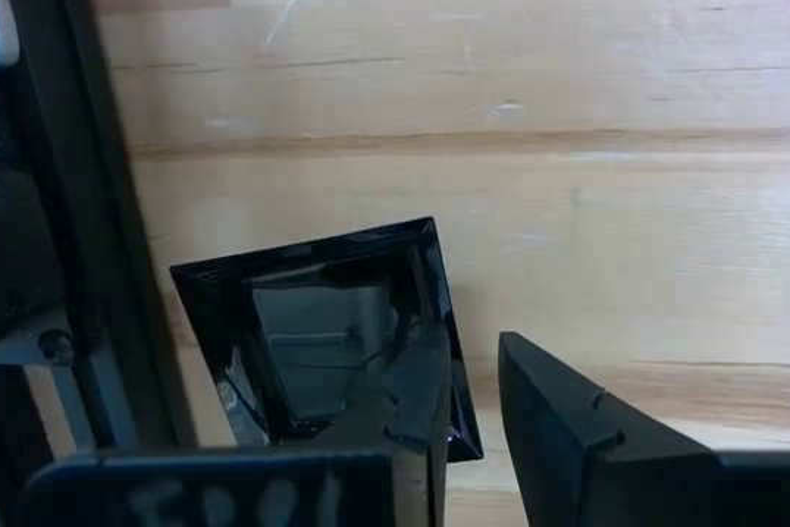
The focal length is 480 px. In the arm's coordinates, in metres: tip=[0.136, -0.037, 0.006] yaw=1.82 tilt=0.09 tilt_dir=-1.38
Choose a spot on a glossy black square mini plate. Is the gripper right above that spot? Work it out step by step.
Glossy black square mini plate: pixel (309, 309)
Where the gripper would land: (477, 322)
Offset right in the picture ≈ -0.041 m
Offset up in the picture ≈ 0.006 m
Picture right, in the arm's axes = (cos(yaw), sin(yaw)) = (cos(1.82), sin(1.82)) = (-0.247, 0.969)
Picture up, in the arm's axes = (-sin(yaw), cos(yaw)) = (-0.969, -0.247)
Move = offset right * picture right + offset up * picture up = -0.041 * (-0.247, 0.969) + 0.006 * (-0.969, -0.247) = (0.004, -0.041) m
Target = tip + move = (0.136, -0.037) + (0.004, -0.041) = (0.140, -0.078) m
Distance to move = sqrt(0.004^2 + (-0.041)^2) = 0.041 m
Lined up (within 0.02 m)? 0.041 >= 0.02, so no
